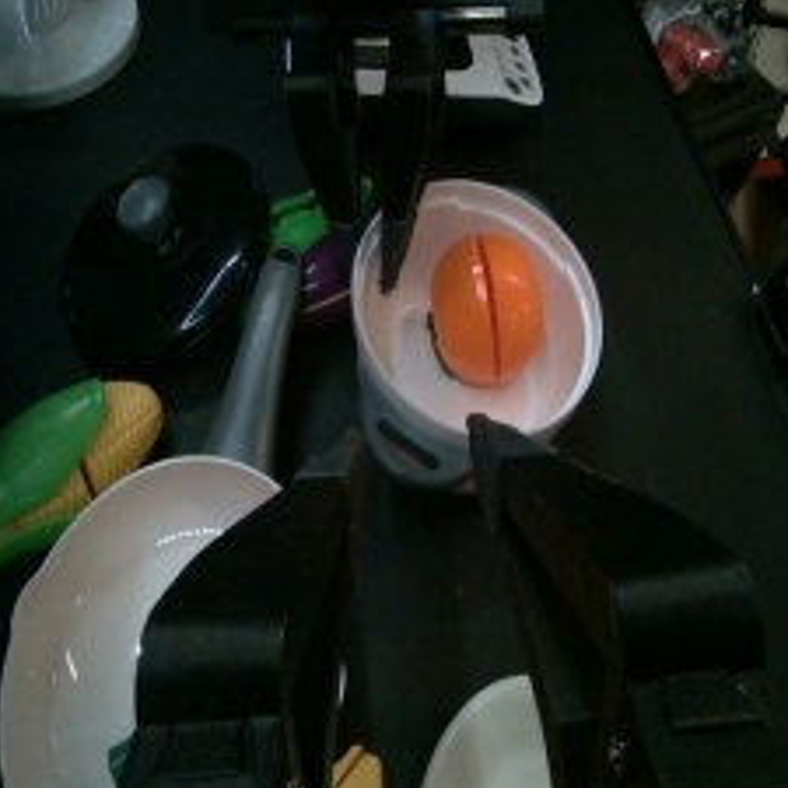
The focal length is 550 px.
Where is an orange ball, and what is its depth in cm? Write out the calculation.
Position in the image: (485, 302)
Opposite edges: (432, 309), (544, 309)
Size in pixels = 544 - 432 = 112 px
Physical size: about 5.7 cm
Distance from the camera = focal length * physical size / size in pixels = 550 * 5.7 / 112 = 28.0 cm
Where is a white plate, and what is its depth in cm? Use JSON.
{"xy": [117, 646], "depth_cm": 22.4}
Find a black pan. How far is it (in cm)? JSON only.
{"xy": [152, 243], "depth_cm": 28.5}
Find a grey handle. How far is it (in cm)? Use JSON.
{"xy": [257, 348], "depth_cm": 26.2}
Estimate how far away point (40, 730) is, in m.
0.20
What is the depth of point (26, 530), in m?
0.22
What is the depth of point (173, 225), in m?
0.29
